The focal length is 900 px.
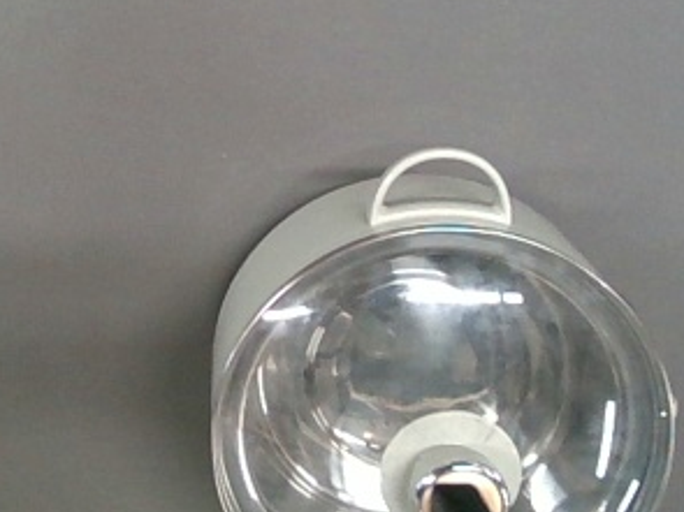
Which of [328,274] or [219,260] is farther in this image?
[219,260]

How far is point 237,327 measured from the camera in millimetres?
492

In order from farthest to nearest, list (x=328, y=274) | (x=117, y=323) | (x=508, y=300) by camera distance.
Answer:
(x=117, y=323)
(x=508, y=300)
(x=328, y=274)

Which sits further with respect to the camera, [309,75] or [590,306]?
[309,75]

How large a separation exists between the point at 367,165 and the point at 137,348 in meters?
0.195

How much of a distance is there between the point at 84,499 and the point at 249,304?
0.773ft

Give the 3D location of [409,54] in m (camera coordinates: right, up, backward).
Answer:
(0.040, 0.125, -0.561)

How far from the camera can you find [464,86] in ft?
1.870

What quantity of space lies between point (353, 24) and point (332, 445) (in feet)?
0.865

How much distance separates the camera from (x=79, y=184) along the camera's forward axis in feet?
1.844

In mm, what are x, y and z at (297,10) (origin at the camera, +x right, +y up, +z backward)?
(-28, 151, -546)

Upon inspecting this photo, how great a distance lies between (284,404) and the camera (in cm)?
54.3

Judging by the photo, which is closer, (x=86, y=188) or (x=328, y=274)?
(x=328, y=274)

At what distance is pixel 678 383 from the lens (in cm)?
64.0

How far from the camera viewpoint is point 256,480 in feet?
1.584

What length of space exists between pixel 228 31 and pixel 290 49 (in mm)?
40

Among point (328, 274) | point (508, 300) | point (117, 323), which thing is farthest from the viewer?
point (117, 323)

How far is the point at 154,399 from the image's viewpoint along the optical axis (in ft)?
1.996

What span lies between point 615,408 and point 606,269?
0.113 metres

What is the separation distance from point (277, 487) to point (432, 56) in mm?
274

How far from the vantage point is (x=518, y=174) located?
58.9cm

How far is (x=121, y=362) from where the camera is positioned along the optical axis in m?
0.599

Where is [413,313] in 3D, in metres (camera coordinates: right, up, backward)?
(0.043, -0.036, -0.580)
